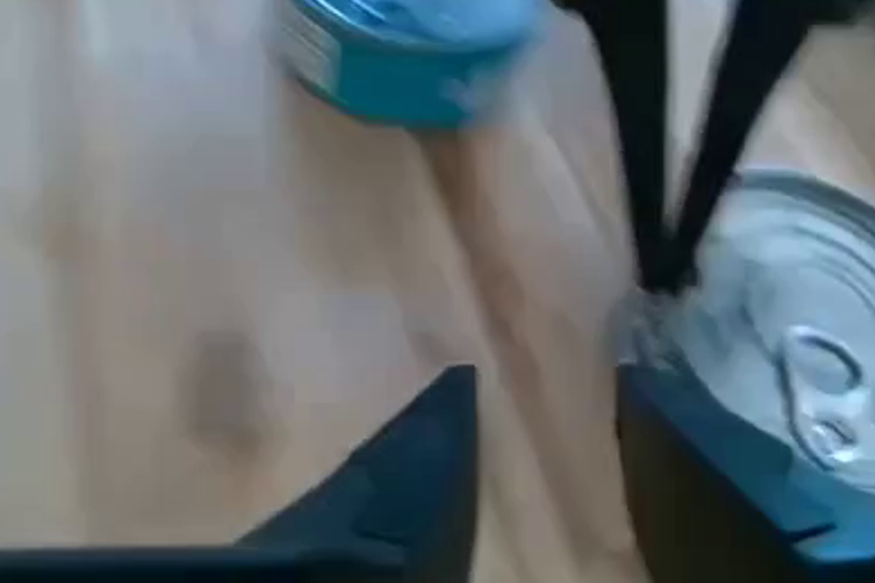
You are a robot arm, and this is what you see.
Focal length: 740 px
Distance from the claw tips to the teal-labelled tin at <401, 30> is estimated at 121 millimeters.
